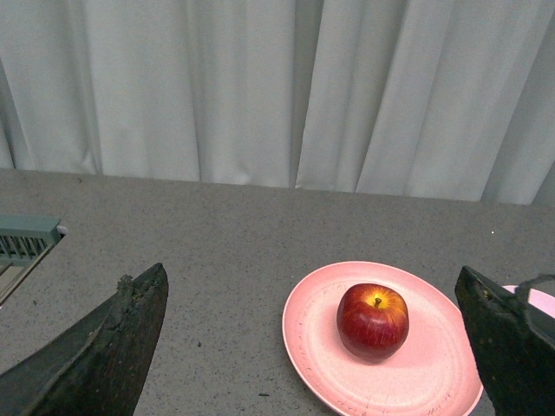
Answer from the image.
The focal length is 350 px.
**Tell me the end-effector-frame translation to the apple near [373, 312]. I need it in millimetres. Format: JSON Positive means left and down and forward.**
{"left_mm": -91, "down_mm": 203, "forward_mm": 182}

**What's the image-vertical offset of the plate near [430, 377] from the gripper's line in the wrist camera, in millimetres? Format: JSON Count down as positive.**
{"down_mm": 276}

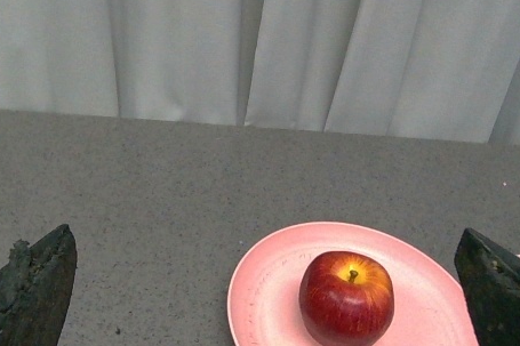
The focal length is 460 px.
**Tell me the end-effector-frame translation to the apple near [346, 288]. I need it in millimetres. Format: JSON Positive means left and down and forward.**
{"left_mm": -91, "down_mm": 204, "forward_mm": 183}

